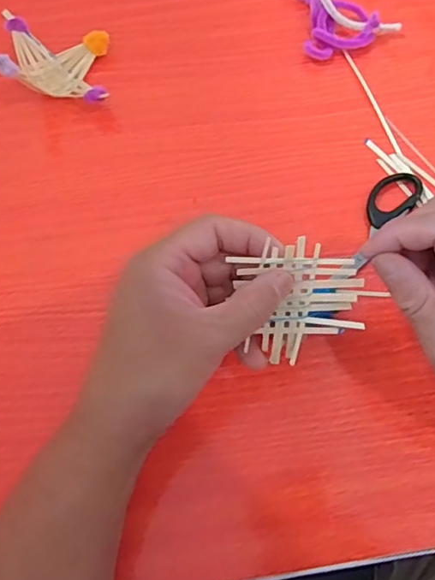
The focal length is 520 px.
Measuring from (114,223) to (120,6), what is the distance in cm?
24.1

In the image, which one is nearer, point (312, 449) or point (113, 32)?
point (312, 449)

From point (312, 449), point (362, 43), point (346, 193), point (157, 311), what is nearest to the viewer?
point (157, 311)

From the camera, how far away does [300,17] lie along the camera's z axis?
0.46m

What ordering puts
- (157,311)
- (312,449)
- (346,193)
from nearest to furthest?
(157,311), (312,449), (346,193)

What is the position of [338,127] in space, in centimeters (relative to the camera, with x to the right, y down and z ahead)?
(9.8, -13.1, 40.7)

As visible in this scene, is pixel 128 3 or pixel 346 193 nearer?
pixel 346 193

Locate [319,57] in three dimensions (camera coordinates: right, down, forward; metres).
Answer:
(0.088, -0.199, 0.429)

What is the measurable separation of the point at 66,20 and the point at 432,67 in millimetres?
337

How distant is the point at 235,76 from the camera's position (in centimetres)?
43.7

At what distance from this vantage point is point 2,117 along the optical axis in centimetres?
43.2

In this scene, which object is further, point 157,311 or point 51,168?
point 51,168

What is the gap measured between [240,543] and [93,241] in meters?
0.22

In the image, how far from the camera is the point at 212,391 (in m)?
0.34

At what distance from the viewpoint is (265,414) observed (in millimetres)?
330

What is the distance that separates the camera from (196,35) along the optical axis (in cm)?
45.4

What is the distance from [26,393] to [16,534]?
11.3cm

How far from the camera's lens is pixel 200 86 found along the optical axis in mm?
434

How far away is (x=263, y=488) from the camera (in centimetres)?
31.6

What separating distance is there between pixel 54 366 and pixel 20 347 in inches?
1.07

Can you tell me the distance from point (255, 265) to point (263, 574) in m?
0.17

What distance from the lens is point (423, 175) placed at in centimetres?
38.3

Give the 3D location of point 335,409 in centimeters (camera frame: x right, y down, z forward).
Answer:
(7.4, 7.4, 33.1)
